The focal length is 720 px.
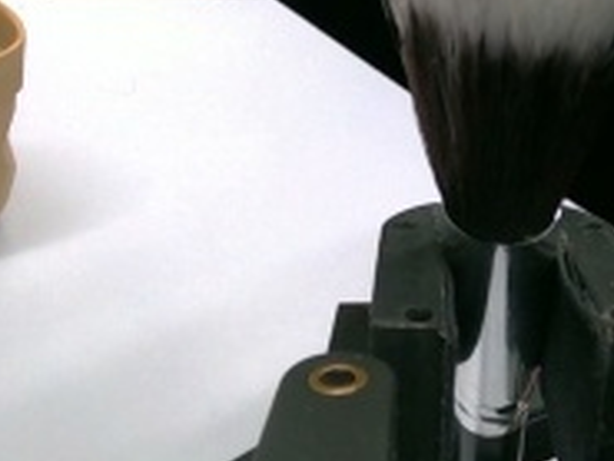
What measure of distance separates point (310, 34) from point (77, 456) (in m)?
0.425

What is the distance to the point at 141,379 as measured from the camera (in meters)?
0.260

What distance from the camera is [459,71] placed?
0.076 meters

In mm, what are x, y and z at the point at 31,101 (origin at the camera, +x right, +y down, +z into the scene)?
(-132, -64, 378)

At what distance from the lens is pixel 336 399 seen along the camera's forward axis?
69 mm

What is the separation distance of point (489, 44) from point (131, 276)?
24.6 centimetres

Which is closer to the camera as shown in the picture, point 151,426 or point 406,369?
point 406,369

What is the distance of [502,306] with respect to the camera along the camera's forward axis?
9.1 cm

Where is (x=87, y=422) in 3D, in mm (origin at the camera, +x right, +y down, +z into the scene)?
(-67, 61, 241)

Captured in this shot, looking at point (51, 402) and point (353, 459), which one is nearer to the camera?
point (353, 459)

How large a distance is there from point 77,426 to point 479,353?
0.580 feet

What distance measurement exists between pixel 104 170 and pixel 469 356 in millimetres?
282

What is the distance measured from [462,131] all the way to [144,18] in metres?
0.458

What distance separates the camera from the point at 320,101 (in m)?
0.487

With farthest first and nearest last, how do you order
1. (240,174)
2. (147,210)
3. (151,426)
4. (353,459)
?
1. (240,174)
2. (147,210)
3. (151,426)
4. (353,459)

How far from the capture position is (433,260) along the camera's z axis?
0.290 feet

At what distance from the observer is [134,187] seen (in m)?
0.346

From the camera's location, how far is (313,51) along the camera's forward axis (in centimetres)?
55.6

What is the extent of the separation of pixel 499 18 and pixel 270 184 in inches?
12.53

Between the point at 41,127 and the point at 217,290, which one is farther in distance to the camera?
the point at 41,127

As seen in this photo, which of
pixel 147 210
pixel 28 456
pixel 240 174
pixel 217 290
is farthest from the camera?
pixel 240 174

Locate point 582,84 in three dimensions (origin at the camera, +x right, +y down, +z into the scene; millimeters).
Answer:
(29, -16, 73)

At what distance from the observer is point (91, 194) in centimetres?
33.4
